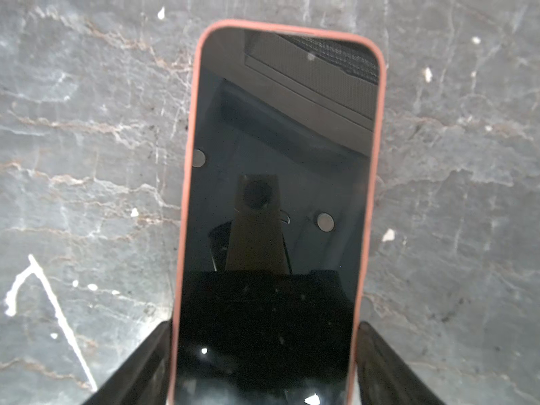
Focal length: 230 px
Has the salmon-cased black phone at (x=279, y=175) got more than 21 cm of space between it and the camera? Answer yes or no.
No.

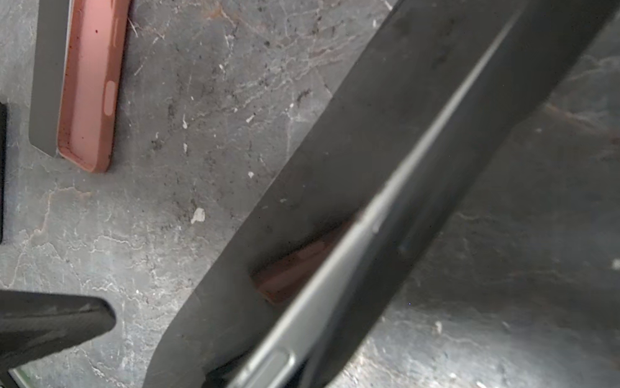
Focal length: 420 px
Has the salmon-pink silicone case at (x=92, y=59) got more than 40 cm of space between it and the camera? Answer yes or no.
No.

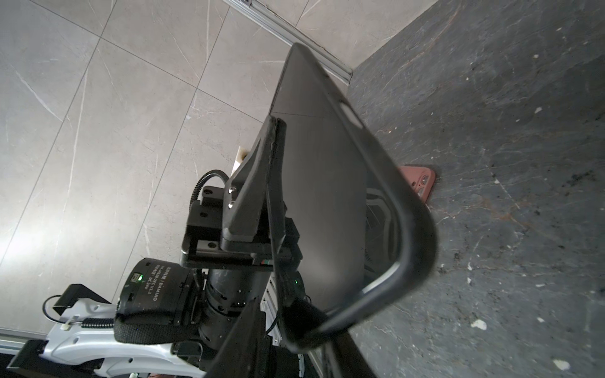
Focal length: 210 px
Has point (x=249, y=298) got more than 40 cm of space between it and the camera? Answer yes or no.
No.

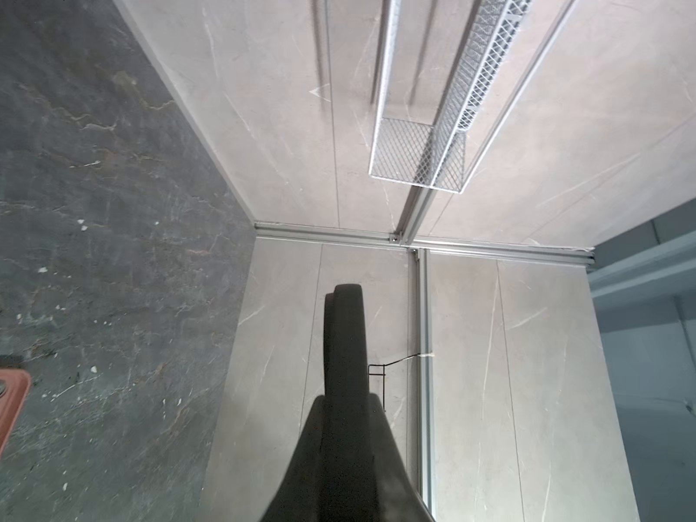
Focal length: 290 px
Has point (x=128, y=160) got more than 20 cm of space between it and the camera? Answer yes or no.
Yes.

